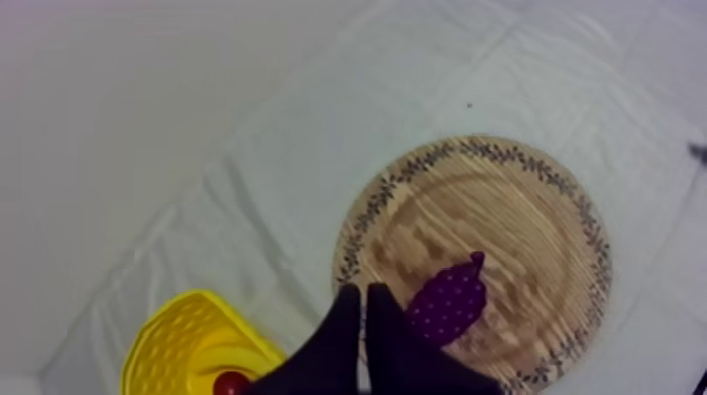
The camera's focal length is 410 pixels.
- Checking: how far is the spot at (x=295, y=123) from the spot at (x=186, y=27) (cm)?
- 22.9 centimeters
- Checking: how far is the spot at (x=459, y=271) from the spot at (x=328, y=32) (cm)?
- 40.9 centimeters
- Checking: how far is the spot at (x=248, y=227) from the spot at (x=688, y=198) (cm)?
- 60.1 centimeters
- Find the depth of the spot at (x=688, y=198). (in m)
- 0.385 meters
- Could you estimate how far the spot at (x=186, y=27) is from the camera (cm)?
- 43.8 centimeters
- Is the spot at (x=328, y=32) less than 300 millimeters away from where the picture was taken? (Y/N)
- N
